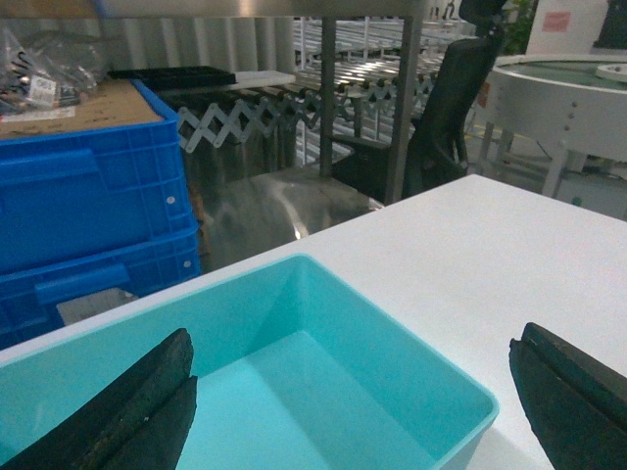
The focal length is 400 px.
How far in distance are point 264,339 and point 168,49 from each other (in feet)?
6.008

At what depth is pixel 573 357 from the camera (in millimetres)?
83

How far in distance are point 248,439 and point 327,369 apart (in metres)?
0.102

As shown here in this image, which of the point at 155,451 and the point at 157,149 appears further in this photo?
the point at 157,149

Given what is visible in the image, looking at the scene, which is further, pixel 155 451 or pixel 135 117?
pixel 135 117

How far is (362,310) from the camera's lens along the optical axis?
0.353 meters

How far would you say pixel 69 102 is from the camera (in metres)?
0.636

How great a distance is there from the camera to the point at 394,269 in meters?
0.588

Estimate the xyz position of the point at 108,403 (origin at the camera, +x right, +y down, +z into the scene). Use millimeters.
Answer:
(-40, 29, 73)

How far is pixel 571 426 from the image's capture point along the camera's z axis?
0.273ft

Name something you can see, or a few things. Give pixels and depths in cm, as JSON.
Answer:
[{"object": "blue box", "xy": [323, 393], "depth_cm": 38.3}]

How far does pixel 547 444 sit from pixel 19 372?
0.346 meters

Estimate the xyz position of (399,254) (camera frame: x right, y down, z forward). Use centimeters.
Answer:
(11.9, 1.5, 62.4)

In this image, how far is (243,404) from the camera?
0.374m

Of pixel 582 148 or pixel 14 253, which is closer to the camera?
pixel 14 253

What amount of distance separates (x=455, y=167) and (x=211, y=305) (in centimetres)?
127.0

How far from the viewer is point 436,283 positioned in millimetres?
560

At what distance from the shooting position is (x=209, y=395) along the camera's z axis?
0.382 meters
